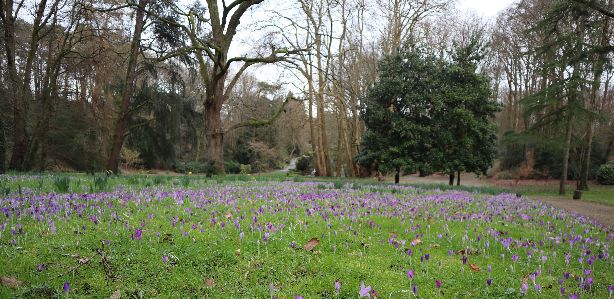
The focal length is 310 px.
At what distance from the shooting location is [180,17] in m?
16.7

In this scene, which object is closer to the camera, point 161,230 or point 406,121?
point 161,230

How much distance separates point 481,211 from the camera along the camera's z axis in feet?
19.2

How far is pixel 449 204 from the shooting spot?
672 centimetres

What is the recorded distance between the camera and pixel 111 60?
1684 centimetres

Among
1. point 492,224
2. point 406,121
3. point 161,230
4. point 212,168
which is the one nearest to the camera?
point 161,230

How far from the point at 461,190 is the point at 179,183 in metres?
9.33

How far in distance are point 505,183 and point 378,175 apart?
12.6m

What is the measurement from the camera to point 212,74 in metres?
16.2

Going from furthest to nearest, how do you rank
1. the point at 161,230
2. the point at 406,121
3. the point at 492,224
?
the point at 406,121 → the point at 492,224 → the point at 161,230

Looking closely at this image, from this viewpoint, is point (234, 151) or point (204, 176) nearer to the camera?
point (204, 176)

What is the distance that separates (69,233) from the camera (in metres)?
3.01

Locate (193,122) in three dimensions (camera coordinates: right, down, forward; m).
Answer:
(-8.92, -2.12, 24.47)

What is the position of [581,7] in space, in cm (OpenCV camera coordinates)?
(965, -501, 1092)

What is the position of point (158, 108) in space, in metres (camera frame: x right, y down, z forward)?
(-10.34, -2.87, 21.61)

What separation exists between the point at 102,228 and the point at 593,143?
34174 millimetres

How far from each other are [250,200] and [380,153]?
15.2 m

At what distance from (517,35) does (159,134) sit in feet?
100

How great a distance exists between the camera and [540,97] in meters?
16.6

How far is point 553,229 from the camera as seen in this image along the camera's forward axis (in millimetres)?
4695

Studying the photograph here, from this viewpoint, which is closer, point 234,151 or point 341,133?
point 341,133

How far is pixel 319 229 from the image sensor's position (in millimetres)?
3666

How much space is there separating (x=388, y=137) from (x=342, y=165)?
39.3 ft
